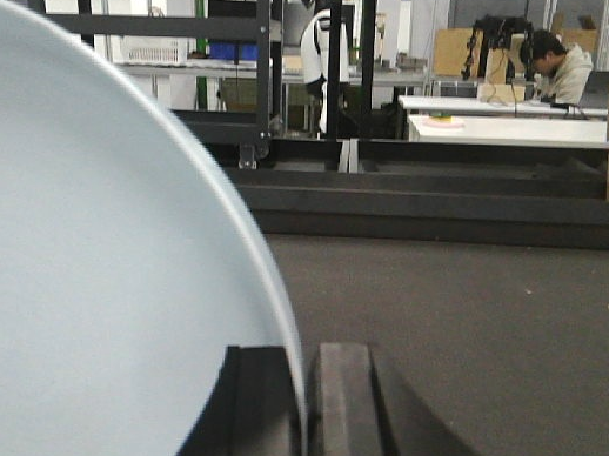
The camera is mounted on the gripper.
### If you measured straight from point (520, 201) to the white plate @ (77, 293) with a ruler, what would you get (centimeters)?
90.3

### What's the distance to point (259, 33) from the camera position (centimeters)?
150.4

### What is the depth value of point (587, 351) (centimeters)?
66.1

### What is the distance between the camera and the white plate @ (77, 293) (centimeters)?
14.7

